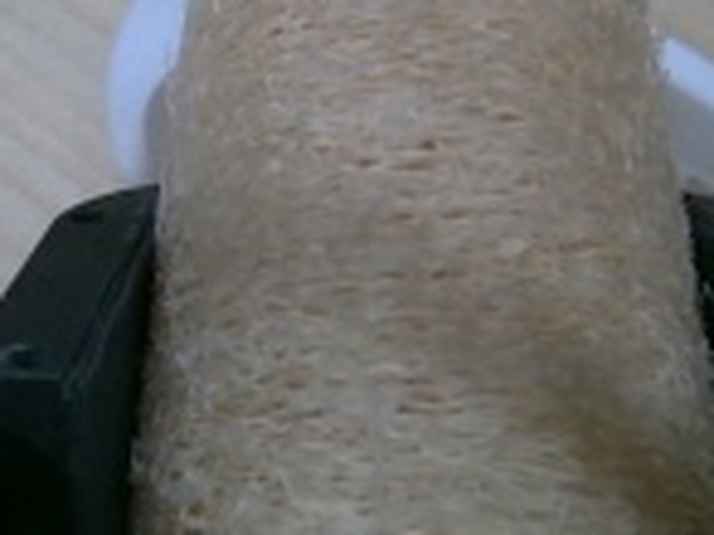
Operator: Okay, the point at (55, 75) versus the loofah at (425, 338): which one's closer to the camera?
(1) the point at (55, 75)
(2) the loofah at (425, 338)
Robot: (2)
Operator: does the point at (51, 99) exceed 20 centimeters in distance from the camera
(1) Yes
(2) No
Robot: (2)
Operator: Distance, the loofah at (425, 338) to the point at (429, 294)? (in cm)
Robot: 0.3 centimeters
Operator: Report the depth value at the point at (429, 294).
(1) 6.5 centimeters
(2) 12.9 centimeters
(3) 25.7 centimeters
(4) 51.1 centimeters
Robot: (1)
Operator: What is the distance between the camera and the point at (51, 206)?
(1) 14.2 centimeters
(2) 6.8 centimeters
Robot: (1)
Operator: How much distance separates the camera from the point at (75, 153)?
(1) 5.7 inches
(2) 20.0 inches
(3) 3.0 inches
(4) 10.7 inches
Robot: (1)
